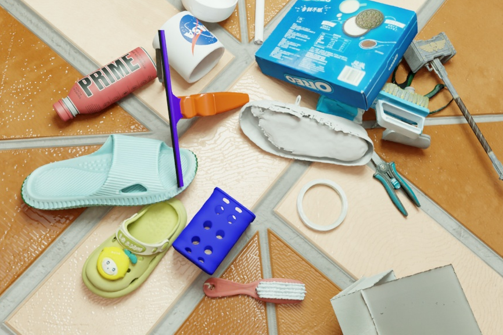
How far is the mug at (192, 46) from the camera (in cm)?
96.0
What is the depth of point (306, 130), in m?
0.923
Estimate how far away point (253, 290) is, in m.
0.865
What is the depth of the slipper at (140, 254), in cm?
84.0
